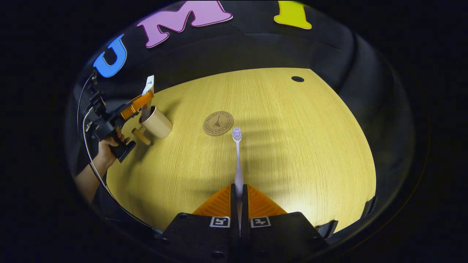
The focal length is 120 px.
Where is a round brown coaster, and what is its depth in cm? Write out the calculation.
Location: (218, 123)
Endpoints: (203, 123), (233, 123)
Apparent size = 233 - 203 = 30 px
Real size ≈ 8.7 cm
Distance = focal length * real size / apparent size = 120 * 8.7 / 30 = 34.8 cm
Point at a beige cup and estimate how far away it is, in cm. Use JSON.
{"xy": [156, 123], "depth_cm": 29.3}
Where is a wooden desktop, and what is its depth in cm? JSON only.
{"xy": [293, 146], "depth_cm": 24.3}
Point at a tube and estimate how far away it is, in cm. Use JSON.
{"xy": [147, 84], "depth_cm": 22.6}
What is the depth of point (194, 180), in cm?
24.3
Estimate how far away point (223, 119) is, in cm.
33.0
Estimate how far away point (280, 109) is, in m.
0.31
